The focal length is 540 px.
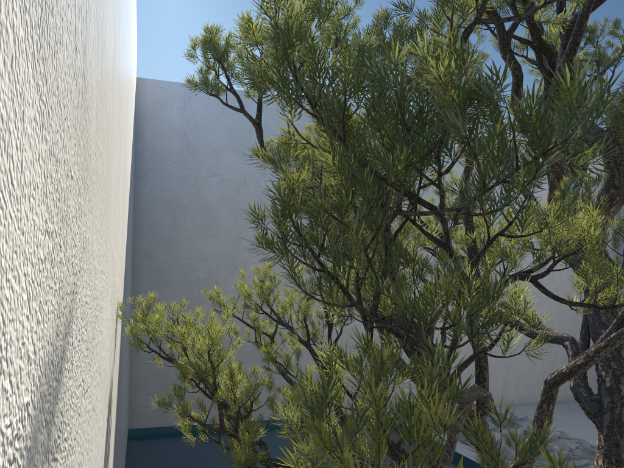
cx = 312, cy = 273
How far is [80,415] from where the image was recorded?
67cm

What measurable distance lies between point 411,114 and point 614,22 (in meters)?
2.29

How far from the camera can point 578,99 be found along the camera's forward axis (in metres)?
0.42

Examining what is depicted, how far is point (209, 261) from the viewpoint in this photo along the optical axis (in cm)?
439

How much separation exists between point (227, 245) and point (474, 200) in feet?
13.1

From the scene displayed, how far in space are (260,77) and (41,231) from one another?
12.8 inches

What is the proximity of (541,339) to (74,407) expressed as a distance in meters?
0.61

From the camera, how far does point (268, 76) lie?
61cm

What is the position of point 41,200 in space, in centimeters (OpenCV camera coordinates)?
(-19, -5, 38)

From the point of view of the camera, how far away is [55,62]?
1.40 feet

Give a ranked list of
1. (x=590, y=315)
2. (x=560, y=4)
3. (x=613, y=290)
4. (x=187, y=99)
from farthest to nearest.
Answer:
(x=187, y=99) > (x=590, y=315) > (x=560, y=4) > (x=613, y=290)

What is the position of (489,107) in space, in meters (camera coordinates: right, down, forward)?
(0.17, -0.16, 0.51)

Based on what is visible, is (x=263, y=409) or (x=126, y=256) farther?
(x=263, y=409)

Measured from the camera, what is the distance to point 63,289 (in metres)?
0.49

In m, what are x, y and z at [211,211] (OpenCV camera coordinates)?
(-0.82, -0.50, 4.40)

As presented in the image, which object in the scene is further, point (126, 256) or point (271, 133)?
point (271, 133)

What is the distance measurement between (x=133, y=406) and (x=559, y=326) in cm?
411

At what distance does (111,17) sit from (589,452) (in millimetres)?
3745

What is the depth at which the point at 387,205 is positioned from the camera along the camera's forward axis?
680mm

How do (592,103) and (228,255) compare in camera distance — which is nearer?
(592,103)

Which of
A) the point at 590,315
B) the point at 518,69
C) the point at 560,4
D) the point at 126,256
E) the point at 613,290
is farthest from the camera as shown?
the point at 126,256

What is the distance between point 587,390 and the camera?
76.6 inches

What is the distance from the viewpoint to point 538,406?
1731 mm
